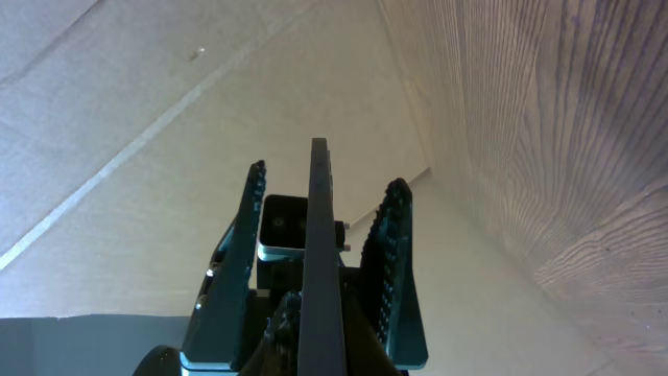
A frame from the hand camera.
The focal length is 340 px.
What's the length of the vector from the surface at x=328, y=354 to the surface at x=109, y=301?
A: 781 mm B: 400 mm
A
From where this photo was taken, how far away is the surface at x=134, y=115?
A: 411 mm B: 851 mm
A
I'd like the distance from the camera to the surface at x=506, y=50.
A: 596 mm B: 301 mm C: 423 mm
B
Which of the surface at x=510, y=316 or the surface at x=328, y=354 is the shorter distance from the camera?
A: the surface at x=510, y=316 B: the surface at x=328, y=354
B
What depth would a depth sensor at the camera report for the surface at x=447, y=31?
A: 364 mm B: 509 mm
A
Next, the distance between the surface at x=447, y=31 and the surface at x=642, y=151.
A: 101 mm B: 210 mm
B
